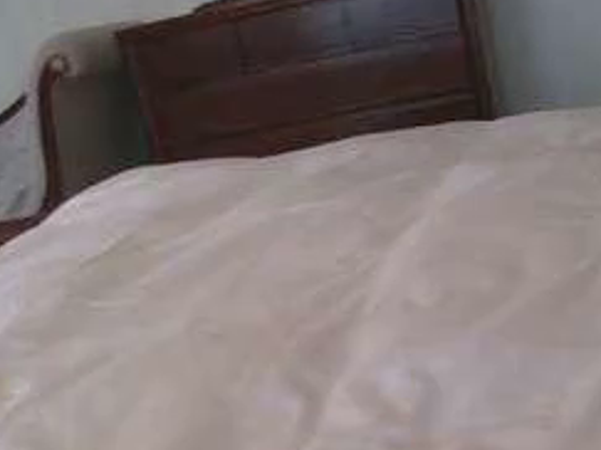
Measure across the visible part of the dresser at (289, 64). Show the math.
True span ≈ 113.5 cm
Opposite edges: (138, 91), (481, 32)
Apparent span = √((481 - 138)² + (91 - 32)²) = 348 px
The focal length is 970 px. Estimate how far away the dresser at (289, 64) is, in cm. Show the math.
Depth = focal length · true span / apparent span = 970 · 113.5 / 348 = 316.4 cm
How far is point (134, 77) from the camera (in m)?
3.157
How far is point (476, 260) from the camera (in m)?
0.812
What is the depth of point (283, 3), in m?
2.994
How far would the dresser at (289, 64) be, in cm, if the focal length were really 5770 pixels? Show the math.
Depth = focal length · true span / apparent span = 5770 · 113.5 / 348 = 1881.9 cm
